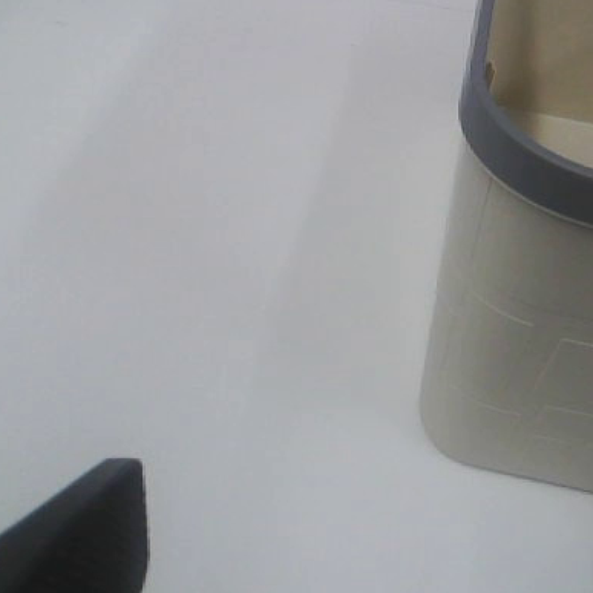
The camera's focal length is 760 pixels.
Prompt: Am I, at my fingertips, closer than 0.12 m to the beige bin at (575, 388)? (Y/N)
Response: N

